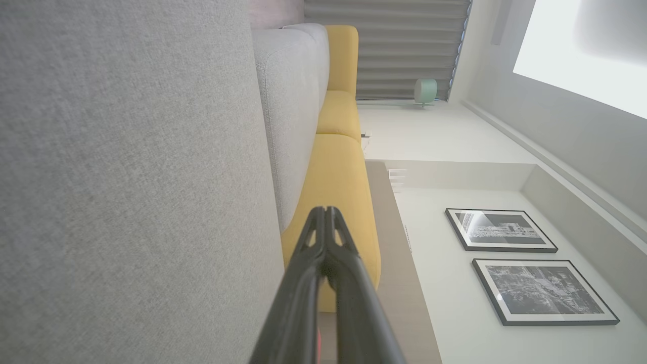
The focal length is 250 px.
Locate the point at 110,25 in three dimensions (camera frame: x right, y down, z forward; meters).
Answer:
(-0.115, -0.091, 0.126)

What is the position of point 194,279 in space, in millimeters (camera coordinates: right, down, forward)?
(-111, 75, 211)

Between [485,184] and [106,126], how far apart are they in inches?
99.07

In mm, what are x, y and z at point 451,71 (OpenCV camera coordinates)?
(1774, -1697, 3377)

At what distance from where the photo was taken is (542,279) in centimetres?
136.0

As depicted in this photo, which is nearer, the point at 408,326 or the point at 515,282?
the point at 408,326

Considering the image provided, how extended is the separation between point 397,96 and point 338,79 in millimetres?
1326

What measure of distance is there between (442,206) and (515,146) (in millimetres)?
1069

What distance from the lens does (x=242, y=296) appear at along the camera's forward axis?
1.013 feet

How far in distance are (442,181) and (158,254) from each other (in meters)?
2.283

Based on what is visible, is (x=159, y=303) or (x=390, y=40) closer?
(x=159, y=303)

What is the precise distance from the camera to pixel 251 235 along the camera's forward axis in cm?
33.3

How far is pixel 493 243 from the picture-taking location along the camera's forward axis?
5.213 feet

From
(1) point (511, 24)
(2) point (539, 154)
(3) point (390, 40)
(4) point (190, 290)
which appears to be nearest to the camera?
(4) point (190, 290)

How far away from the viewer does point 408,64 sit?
3360mm

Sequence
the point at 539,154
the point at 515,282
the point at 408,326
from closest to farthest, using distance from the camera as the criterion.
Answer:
the point at 408,326
the point at 515,282
the point at 539,154

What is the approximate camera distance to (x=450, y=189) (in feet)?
7.140

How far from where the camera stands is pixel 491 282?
1354 millimetres

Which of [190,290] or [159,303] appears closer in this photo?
[159,303]

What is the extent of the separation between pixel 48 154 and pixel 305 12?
3.734 metres

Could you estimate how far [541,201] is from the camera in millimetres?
1888

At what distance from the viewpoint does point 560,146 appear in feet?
6.581

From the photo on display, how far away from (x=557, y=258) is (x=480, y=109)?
2.234 metres
